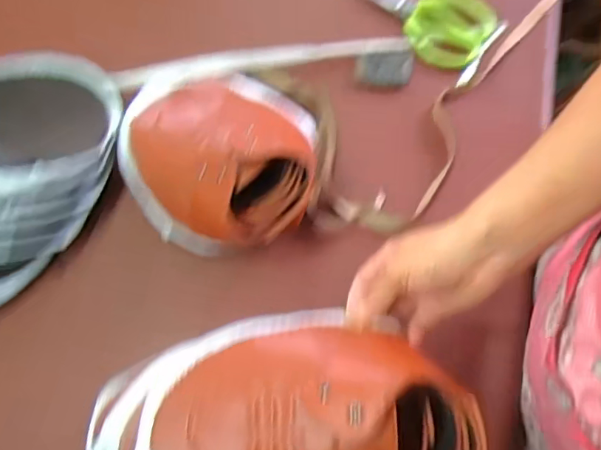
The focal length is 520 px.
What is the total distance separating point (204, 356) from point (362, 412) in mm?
139

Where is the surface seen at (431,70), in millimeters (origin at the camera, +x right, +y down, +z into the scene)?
(169, -200, 665)

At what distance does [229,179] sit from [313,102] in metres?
0.182

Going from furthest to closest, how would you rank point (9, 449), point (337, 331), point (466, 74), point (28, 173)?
point (9, 449) → point (466, 74) → point (28, 173) → point (337, 331)

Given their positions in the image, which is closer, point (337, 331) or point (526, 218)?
point (526, 218)

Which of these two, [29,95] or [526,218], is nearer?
[526,218]

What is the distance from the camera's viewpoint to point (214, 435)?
0.395 m

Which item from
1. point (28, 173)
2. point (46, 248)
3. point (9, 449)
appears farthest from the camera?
point (9, 449)

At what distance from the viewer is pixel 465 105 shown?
0.654 m

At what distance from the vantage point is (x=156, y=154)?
1.894 ft

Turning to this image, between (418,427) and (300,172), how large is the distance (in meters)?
0.266

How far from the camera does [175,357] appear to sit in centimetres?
44.3

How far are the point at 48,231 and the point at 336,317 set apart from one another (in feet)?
1.104

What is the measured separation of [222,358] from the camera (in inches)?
16.48

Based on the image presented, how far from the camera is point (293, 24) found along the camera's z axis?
84.7 centimetres

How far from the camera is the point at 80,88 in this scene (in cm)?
63.3

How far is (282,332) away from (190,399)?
0.294 feet

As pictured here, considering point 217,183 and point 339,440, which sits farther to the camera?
point 217,183

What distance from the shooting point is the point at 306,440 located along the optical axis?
1.232 feet

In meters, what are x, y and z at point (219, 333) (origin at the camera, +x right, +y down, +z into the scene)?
(-0.069, 0.093, 0.440)

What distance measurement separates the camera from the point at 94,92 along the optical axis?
0.638m

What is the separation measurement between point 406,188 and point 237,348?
30.9cm

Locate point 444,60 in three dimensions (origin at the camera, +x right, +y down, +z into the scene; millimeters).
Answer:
(186, -212, 666)
